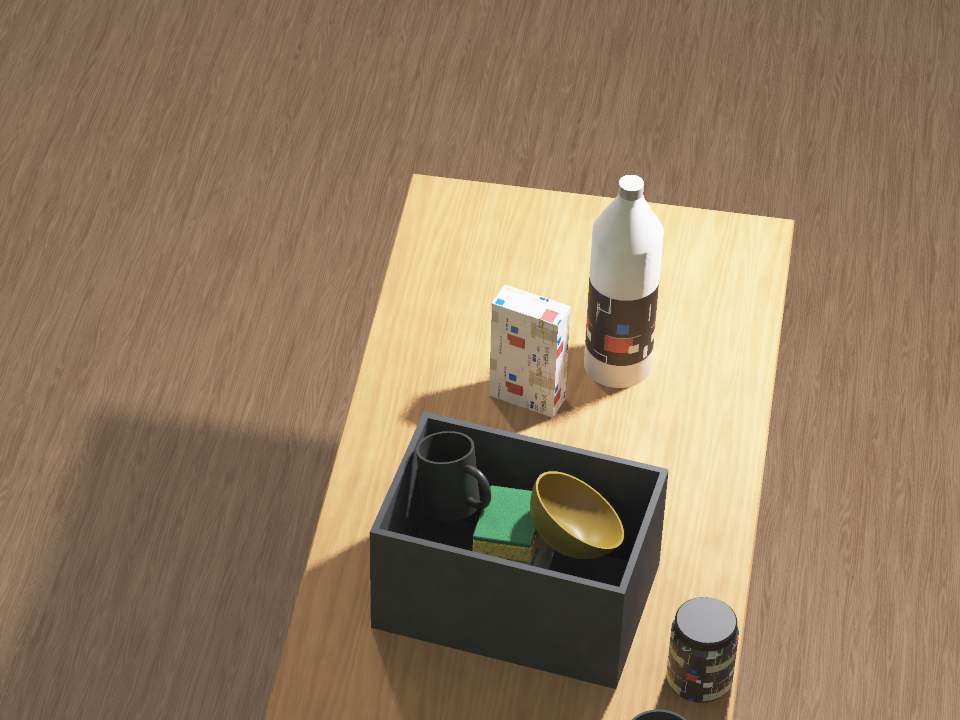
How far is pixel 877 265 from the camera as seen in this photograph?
491.7cm

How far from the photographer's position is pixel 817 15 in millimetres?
5413

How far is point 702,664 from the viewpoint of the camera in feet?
10.501

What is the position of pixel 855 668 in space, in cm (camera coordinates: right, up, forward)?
(57.0, -46.8, 427.9)

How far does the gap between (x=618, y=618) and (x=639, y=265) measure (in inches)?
19.68

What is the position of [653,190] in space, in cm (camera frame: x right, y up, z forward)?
(31.0, 30.3, 504.5)

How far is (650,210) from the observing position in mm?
3458

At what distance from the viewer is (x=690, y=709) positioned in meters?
3.250

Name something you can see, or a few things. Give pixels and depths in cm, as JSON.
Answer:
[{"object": "box", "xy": [529, 350], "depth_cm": 351.1}, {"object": "bowl", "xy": [574, 517], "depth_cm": 329.6}]

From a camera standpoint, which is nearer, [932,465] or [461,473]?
[461,473]

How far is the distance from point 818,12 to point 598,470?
91.05 inches

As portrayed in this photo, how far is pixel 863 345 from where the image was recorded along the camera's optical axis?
15.666 feet

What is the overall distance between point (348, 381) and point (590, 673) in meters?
1.505

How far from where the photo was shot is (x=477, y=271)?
376.5 centimetres

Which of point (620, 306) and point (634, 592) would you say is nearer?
point (634, 592)

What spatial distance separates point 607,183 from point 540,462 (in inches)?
70.36

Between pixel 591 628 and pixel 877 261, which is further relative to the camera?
pixel 877 261

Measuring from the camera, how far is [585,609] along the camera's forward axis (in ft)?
10.455
